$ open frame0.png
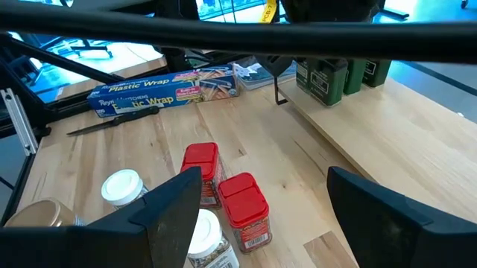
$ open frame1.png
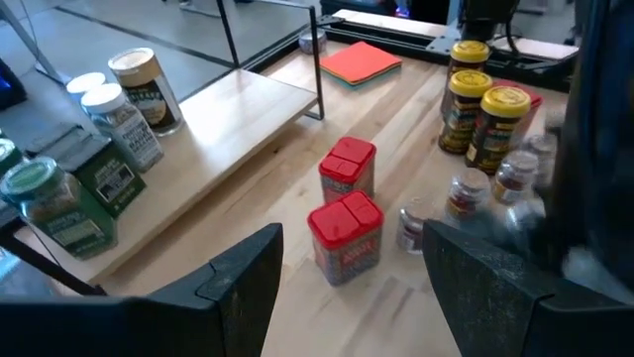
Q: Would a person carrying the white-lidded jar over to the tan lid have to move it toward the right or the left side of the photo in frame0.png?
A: Left
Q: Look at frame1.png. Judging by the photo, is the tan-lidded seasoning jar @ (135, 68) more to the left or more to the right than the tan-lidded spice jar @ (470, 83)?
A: Left
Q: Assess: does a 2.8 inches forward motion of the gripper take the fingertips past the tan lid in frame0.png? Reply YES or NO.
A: NO
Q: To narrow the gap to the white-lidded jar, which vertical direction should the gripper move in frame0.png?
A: Down
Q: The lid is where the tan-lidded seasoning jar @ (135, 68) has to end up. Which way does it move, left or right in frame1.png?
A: Right
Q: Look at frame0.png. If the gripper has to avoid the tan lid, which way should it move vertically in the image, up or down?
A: Up
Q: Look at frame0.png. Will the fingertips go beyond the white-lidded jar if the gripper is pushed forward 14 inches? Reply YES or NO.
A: YES
